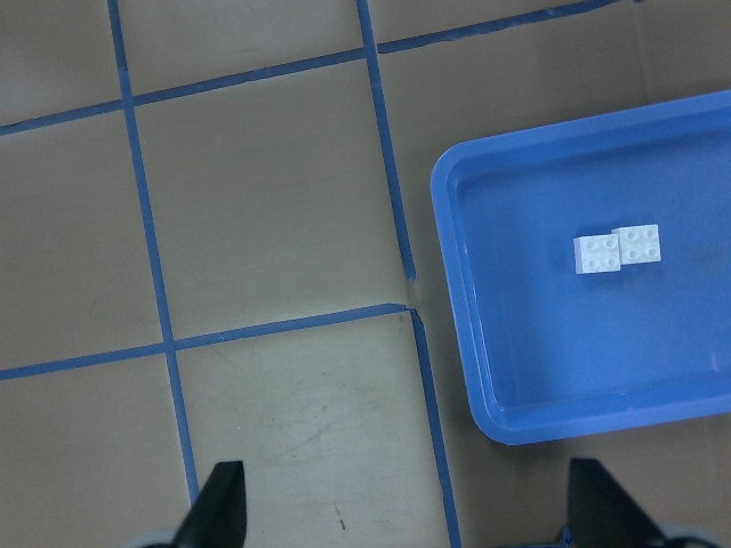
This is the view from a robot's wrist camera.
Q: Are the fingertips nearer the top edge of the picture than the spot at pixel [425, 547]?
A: Yes.
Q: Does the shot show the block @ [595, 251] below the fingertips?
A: No.
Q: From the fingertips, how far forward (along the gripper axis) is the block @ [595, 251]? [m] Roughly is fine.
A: Roughly 0.31 m ahead of the tips.
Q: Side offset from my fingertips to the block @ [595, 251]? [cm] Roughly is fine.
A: Looks like 19 cm to the right.
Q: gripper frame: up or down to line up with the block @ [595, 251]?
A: It's up in the gripper's frame.
